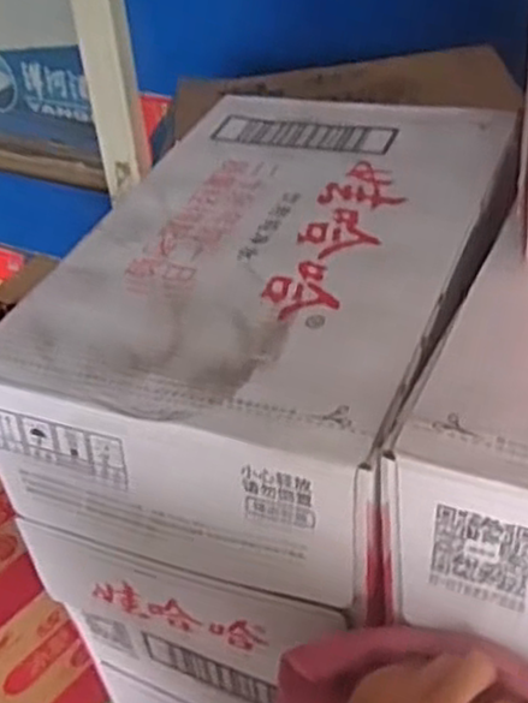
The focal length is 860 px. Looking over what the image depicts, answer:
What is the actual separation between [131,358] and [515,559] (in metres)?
0.232

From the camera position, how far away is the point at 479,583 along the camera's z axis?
0.415m

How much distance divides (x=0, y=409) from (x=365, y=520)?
0.722 ft

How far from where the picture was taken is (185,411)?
17.90 inches

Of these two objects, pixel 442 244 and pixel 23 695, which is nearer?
pixel 442 244

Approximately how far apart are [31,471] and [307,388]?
0.613 feet

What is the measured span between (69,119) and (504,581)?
141.7cm

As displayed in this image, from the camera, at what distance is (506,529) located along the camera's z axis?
15.37 inches

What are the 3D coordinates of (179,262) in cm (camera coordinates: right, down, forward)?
(-5.5, -5.8, 56.1)

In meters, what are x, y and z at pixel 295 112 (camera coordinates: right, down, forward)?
(0.025, -0.195, 0.700)

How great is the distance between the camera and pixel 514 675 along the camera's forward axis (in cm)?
41.4

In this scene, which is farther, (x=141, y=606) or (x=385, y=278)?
(x=141, y=606)

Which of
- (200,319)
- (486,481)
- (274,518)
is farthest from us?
(200,319)

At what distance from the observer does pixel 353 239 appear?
55.5 cm

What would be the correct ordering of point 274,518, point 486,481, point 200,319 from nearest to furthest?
point 486,481, point 274,518, point 200,319

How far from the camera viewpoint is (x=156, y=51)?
51.58 inches

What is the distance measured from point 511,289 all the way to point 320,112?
27.7 centimetres

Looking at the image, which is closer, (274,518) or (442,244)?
(274,518)

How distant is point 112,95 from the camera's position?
4.357 feet

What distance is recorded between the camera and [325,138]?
66.4 cm

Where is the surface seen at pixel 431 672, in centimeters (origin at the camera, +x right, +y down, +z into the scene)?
(8.2, 15.8, 42.4)

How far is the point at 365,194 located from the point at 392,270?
0.312 feet

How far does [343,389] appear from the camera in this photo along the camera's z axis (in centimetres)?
44.7
